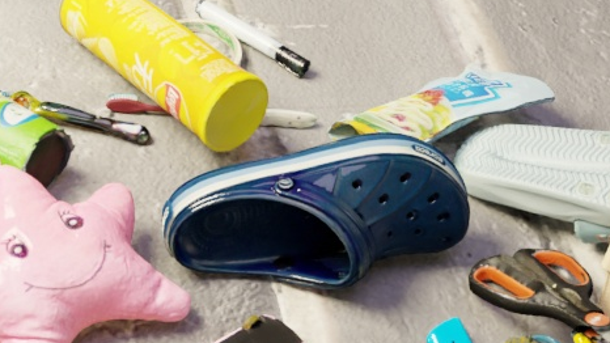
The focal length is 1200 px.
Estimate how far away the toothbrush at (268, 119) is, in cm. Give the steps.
Opposite edges: (105, 102), (319, 122)
Actual size across the view ~ 19.1 cm
Apparent size = sqrt((319 - 105)**2 + (122 - 102)**2) = 215 px
Depth = focal length * actual size / apparent size = 1200 * 19.1 / 215 = 106.6 cm
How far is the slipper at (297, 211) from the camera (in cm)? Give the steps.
Opposite edges: (170, 253), (465, 185)
Actual size across the view ~ 23.7 cm
Apparent size = sqrt((465 - 170)**2 + (253 - 185)**2) = 303 px
Depth = focal length * actual size / apparent size = 1200 * 23.7 / 303 = 93.9 cm
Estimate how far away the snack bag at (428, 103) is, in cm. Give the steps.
Opposite edges: (330, 133), (553, 94)
Actual size across the view ~ 20.5 cm
Apparent size = sqrt((553 - 330)**2 + (133 - 94)**2) = 226 px
Depth = focal length * actual size / apparent size = 1200 * 20.5 / 226 = 108.8 cm
